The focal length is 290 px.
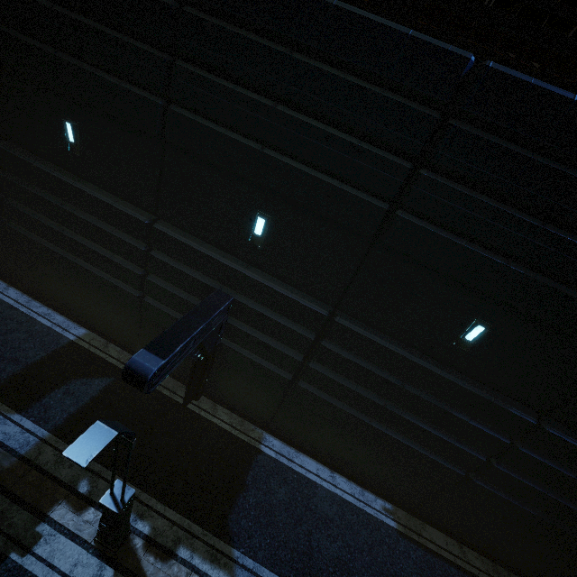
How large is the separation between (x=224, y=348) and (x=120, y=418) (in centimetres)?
408

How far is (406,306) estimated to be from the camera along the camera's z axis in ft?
24.3

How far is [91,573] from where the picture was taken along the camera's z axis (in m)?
6.61

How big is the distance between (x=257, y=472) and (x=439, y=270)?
28.0ft

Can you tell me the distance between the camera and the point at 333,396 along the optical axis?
29.9 feet

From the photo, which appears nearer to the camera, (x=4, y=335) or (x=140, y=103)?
(x=140, y=103)

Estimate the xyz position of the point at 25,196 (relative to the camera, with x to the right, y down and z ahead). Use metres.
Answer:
(-8.81, -3.07, 9.67)

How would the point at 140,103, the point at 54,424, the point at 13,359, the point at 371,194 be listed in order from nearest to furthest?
the point at 371,194 < the point at 140,103 < the point at 54,424 < the point at 13,359

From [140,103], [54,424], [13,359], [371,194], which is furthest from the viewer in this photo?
[13,359]

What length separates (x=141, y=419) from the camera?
9.70m

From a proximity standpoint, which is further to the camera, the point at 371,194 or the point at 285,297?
the point at 285,297

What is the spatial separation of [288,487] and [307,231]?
8.42 metres

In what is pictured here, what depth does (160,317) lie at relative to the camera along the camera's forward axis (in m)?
10.1

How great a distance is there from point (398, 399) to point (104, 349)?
10848mm

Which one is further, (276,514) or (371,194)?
(276,514)

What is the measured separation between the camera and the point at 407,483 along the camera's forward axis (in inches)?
394

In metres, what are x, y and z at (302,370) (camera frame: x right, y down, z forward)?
(0.45, 2.64, 9.35)

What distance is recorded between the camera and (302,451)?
10.8 metres

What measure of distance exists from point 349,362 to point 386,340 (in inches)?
50.2

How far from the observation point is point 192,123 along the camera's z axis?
6.95m

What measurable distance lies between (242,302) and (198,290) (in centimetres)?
152

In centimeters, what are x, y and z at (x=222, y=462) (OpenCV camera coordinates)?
(-219, 573, 953)

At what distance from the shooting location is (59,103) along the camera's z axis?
8.07 m
